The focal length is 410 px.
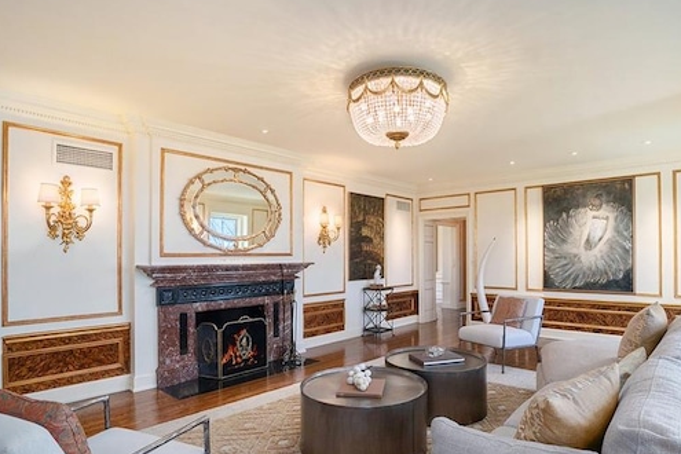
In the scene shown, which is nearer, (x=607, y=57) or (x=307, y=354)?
(x=607, y=57)

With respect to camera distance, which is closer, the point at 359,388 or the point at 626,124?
the point at 359,388

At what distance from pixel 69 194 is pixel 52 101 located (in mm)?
819

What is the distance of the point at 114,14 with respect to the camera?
2533mm

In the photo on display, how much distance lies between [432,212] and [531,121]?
3.79 meters

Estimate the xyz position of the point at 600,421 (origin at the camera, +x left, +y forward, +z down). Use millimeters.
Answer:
(-851, 1259, 637)

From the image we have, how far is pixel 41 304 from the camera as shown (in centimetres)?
381

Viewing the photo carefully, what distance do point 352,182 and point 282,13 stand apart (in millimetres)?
4408

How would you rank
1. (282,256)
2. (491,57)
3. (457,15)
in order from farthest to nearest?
(282,256)
(491,57)
(457,15)

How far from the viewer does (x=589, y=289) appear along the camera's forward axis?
5841 millimetres

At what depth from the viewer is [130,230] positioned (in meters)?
4.35

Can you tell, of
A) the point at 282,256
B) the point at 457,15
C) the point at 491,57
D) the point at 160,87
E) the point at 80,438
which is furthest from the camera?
the point at 282,256

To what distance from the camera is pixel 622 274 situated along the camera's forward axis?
557cm

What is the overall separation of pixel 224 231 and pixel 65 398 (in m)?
2.19

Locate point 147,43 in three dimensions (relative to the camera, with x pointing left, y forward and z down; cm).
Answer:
(124, 285, -118)

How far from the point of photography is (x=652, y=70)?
118 inches

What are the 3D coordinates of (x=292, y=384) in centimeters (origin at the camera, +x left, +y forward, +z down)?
(49, 424, 164)

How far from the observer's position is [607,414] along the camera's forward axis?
1284 mm

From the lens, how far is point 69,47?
2.95 meters

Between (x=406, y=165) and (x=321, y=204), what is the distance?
1.42 meters

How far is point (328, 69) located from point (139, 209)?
8.07 ft

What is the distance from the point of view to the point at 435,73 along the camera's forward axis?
314 centimetres

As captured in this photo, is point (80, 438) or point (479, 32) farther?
point (479, 32)
